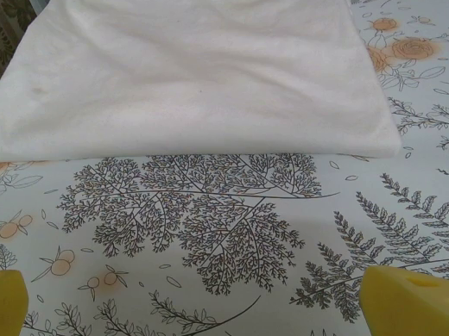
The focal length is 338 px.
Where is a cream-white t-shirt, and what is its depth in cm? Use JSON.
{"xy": [183, 66], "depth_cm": 23.9}
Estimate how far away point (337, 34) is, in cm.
23.2
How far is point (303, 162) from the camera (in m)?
0.199
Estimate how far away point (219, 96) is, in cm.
20.4
